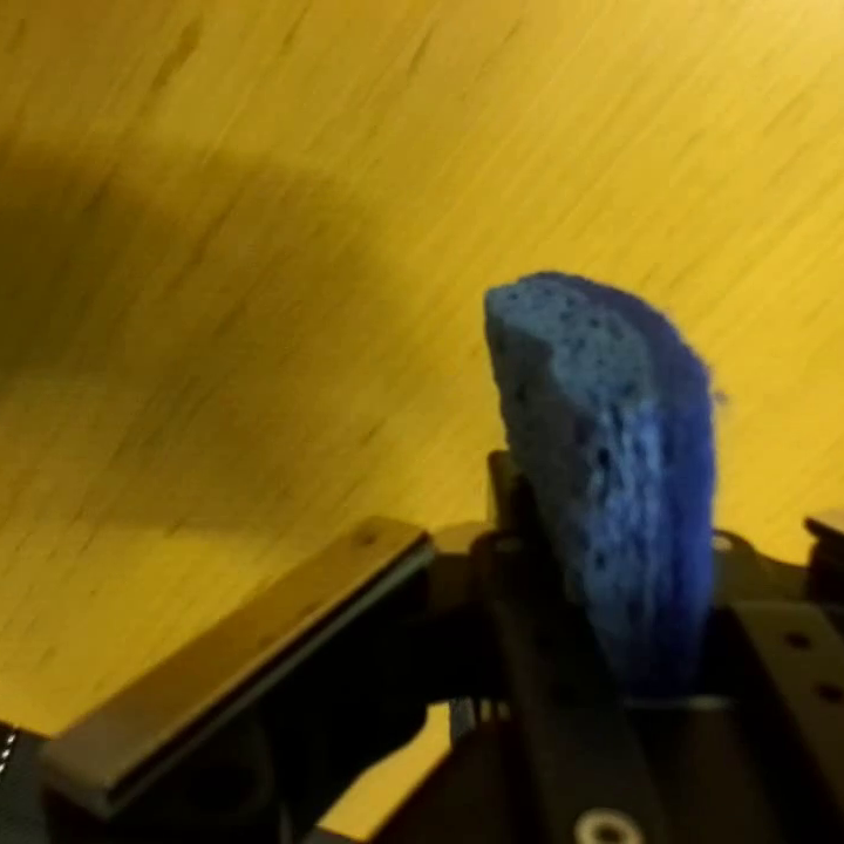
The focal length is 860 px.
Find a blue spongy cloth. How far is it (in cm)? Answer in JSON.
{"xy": [627, 505], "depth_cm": 10.2}
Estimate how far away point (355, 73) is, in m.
0.197
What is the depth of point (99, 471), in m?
0.254
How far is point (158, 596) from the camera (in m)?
0.281
